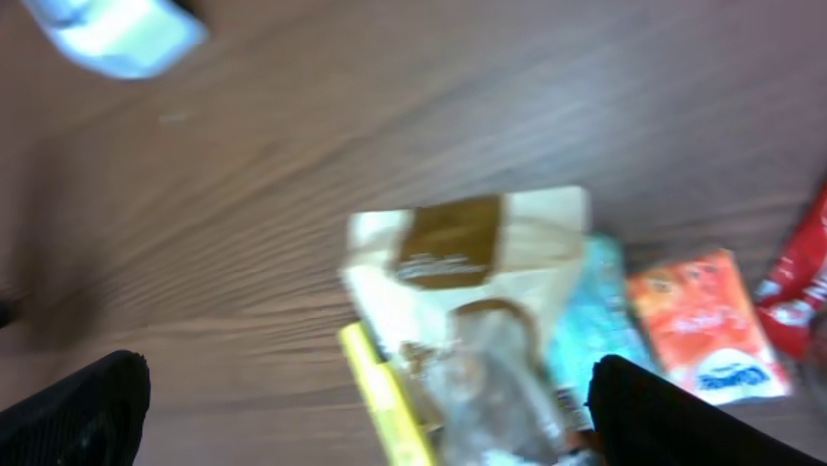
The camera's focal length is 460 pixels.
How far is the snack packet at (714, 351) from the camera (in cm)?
22.5
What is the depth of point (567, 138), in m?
0.280
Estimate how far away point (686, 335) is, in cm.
23.8
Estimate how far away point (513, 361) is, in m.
0.256
